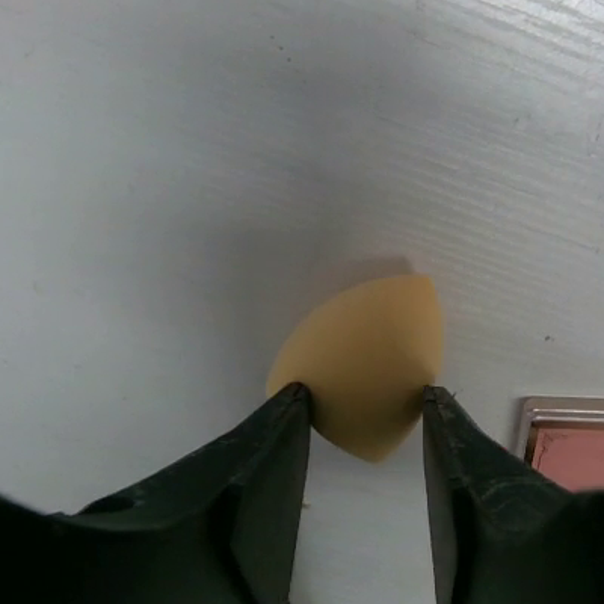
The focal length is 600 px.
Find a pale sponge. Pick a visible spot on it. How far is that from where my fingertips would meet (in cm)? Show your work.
Where the fingertips would meet: at (365, 398), depth: about 14.9 cm
Pale sponge: at (366, 352), depth: about 13.7 cm
Forward = object depth - fingertip depth = 13.7 - 14.9 = -1.2 cm
Right of the fingertips: about 0.0 cm
Down from the fingertips: about -1.2 cm
Distance = sqrt(forward^2 + right^2 + down^2) = sqrt((-1.2)^2 + 0.0^2 + (-1.2)^2) = 1.7 cm
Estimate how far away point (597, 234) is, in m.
0.157
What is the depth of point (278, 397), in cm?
13.4
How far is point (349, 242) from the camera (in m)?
0.158
